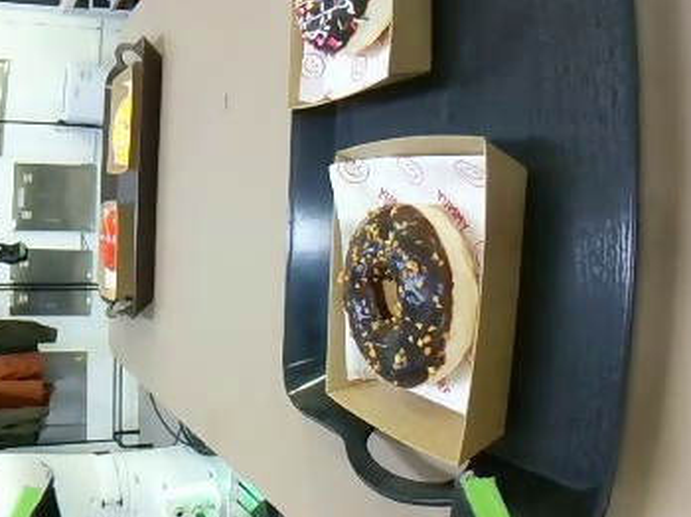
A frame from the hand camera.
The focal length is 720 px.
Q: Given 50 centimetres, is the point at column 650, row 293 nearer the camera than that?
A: yes
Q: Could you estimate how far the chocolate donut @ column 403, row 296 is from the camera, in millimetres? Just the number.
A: 350
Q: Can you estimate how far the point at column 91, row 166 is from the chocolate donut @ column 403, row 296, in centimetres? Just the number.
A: 416.1
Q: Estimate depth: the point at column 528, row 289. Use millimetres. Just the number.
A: 324
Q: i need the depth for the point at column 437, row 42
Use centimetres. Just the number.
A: 38.4
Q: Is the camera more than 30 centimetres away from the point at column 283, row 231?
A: yes
